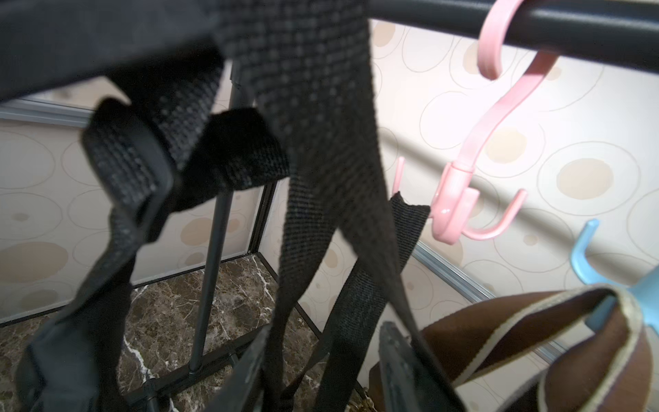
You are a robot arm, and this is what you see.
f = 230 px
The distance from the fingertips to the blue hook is 14.9cm.
